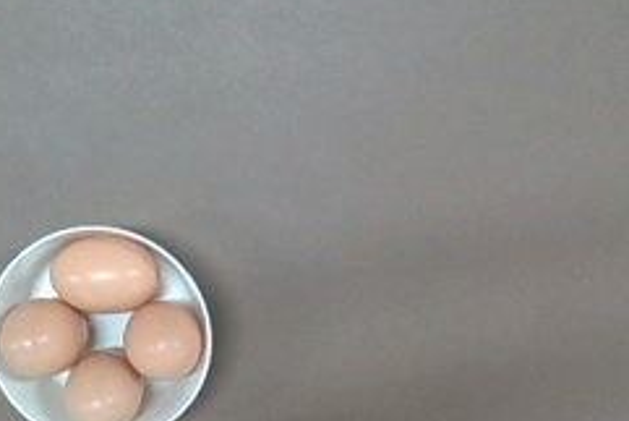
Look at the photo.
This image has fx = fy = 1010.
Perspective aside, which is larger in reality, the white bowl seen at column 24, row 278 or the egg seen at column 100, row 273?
white bowl

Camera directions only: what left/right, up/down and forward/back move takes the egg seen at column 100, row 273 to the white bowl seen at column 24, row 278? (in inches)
2 left, 0 down and 1 forward

